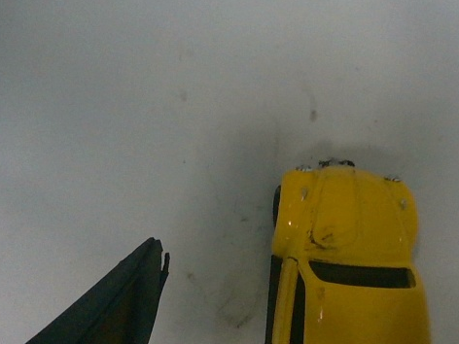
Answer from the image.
How much should the claw move across and up or down to aim at the yellow beetle toy at x=349, y=286 in inches? 0.4 in to the right, then 0.1 in down.
